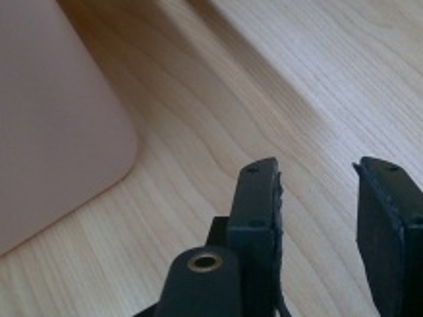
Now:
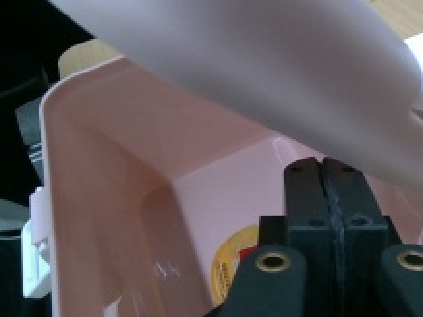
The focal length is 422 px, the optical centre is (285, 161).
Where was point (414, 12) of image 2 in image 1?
out of view
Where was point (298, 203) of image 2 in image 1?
on the gripper
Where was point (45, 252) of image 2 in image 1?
out of view
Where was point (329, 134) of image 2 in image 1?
moved
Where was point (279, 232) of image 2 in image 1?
on the gripper
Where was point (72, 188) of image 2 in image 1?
out of view
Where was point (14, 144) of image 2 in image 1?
out of view
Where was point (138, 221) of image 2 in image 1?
out of view
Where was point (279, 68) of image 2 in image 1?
out of view
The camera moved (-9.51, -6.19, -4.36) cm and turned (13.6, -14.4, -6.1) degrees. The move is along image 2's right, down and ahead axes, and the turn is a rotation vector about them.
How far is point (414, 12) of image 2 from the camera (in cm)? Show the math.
Same point in image 1: out of view, so can't triangulate
Depth ≈ 46.4 cm
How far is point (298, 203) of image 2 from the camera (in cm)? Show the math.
Same point in image 1: it moves with the camera, so can't triangulate
Depth ≈ 8.7 cm
